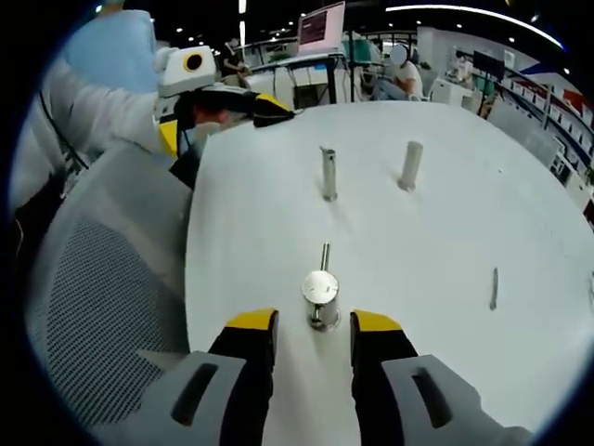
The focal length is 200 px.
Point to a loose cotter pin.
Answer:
[494,289]

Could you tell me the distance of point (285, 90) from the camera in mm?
1560

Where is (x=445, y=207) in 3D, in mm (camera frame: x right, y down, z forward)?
(182, -25, 210)

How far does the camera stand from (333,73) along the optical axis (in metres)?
0.689

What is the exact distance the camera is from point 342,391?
10.4cm

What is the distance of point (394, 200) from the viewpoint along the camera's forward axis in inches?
8.94

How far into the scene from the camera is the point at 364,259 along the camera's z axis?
178 mm

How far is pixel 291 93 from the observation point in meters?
1.585

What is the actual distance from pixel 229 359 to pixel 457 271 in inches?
8.04

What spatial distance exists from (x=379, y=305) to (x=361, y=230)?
81 millimetres

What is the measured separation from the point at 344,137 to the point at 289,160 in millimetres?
129

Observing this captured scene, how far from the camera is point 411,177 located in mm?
222

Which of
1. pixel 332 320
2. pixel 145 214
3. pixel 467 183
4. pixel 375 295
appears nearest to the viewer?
pixel 332 320

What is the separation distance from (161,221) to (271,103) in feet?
0.679

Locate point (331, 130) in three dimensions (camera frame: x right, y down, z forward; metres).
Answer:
(0.053, -0.205, 0.382)

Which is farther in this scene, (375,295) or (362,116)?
(362,116)

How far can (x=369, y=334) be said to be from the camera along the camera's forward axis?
0.072 m

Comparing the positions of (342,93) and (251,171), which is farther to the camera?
(342,93)
